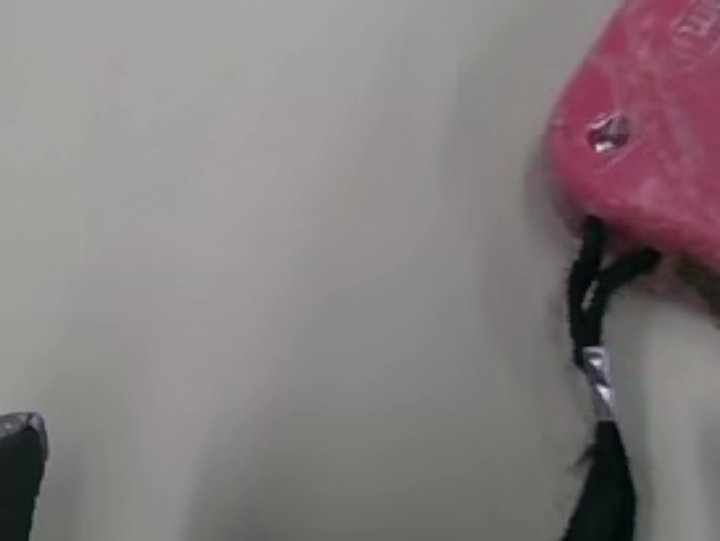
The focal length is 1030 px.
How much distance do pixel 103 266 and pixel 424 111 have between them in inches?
1.74

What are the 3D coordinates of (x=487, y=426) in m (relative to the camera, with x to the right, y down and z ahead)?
(0.014, 0.017, 0.112)

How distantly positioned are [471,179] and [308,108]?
2.3 centimetres

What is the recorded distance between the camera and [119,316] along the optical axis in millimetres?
123

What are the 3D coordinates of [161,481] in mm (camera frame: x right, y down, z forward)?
(-22, 24, 114)

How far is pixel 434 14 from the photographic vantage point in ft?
0.449

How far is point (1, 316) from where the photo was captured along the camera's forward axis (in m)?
0.124

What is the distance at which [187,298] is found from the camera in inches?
4.87

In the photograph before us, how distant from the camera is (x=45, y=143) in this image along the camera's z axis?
0.441ft

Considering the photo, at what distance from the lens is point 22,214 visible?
0.426 ft

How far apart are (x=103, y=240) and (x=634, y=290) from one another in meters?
0.064

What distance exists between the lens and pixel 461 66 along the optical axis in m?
0.133

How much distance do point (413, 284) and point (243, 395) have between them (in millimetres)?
23

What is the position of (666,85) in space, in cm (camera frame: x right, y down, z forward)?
(3.3, -2.0, 11.6)

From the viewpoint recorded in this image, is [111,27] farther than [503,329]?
Yes

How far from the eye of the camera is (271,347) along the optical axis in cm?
11.9

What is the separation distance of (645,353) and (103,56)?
0.263ft

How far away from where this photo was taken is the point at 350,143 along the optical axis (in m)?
0.130

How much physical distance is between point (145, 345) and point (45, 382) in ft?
0.041

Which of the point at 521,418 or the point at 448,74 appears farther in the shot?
the point at 448,74
